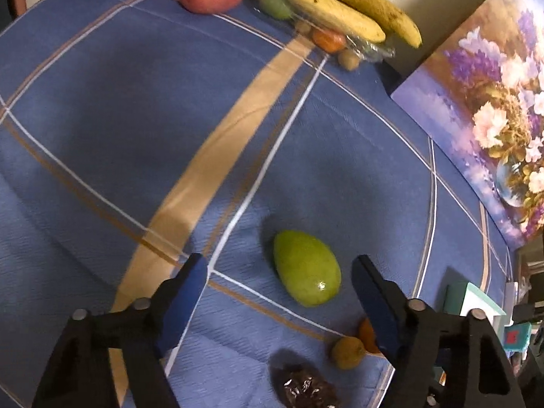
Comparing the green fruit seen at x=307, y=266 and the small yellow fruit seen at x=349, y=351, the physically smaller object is the small yellow fruit.
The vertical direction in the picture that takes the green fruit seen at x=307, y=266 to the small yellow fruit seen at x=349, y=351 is down.
